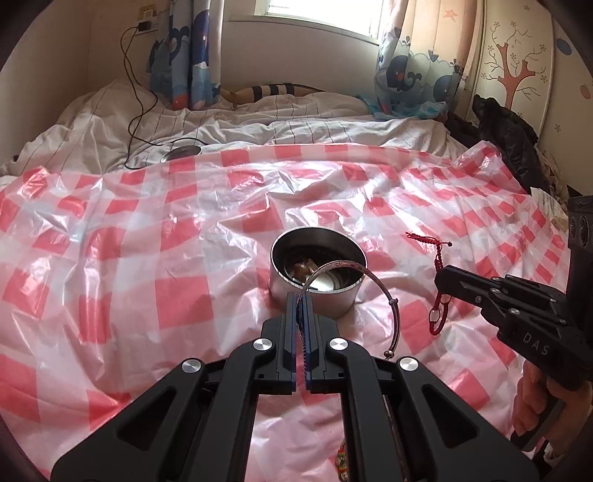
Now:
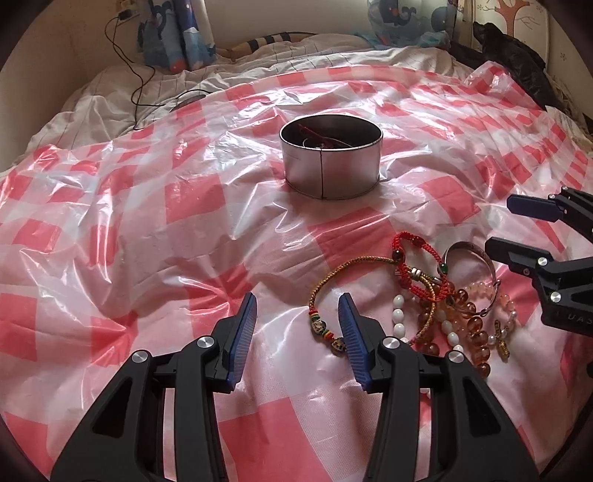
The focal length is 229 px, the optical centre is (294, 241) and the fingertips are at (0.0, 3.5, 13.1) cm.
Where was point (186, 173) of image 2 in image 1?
[176, 269]
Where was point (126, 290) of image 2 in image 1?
[120, 374]
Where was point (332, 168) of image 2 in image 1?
[313, 303]
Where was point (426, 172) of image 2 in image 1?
[398, 296]
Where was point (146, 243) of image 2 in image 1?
[139, 341]
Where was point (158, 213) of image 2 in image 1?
[150, 313]
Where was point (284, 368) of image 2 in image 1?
[263, 462]
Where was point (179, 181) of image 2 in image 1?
[169, 279]
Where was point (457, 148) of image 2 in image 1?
[433, 267]
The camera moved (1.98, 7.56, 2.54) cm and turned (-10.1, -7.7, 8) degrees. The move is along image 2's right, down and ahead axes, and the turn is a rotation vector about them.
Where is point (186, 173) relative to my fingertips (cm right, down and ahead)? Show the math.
Match in image 1: (176, 269)
Lens distortion: too large to triangulate
Estimated depth ≈ 21.6 cm
Right of the camera ≈ -11.5 cm
Down from the camera ≈ -7.2 cm
From the fingertips = (right, down, depth) - fingertips = (-11.5, -7.2, 21.6) - (0.0, 3.5, 13.1) = (-11.5, -10.7, 8.5) cm
Between the fingers? no
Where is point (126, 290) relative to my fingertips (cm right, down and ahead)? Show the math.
Match in image 1: (120, 374)
Lens distortion: too large to triangulate
Estimated depth ≈ 15.6 cm
Right of the camera ≈ -14.5 cm
Down from the camera ≈ 4.2 cm
From the fingertips = (right, down, depth) - fingertips = (-14.5, 4.2, 15.6) - (0.0, 3.5, 13.1) = (-14.5, 0.7, 2.5) cm
Between the fingers? no
